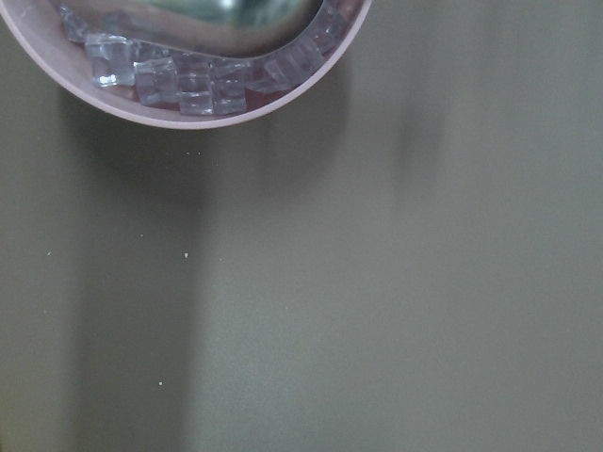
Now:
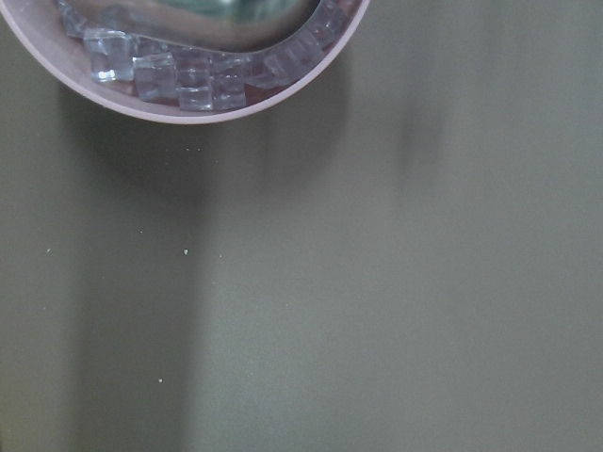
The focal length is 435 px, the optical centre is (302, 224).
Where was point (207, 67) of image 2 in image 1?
[208, 72]
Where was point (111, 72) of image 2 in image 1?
[112, 77]
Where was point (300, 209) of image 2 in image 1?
[299, 212]
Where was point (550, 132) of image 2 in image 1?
[548, 136]
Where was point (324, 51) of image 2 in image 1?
[324, 56]
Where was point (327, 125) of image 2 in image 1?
[326, 129]
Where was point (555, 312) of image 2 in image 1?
[553, 314]
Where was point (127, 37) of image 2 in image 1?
[128, 42]
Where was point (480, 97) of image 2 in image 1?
[479, 101]
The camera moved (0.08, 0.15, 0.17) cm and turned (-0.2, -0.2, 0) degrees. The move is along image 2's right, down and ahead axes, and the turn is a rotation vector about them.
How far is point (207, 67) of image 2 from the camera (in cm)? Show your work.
In image 1: (208, 72)
Lens distortion: small
With the camera's turn undone = (208, 72) rotated by (0.2, 0.2, 0) degrees = (209, 70)
Shift in y = 70 - 67 = 3 px, too small to triangulate
Depth by eye: about 25.7 cm
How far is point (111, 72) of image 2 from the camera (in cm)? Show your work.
In image 1: (112, 77)
Lens distortion: small
With the camera's turn undone = (112, 77) rotated by (0.2, 0.2, 0) degrees = (114, 76)
Shift in y = 76 - 72 = 4 px, too small to triangulate
Depth by eye: about 25.0 cm
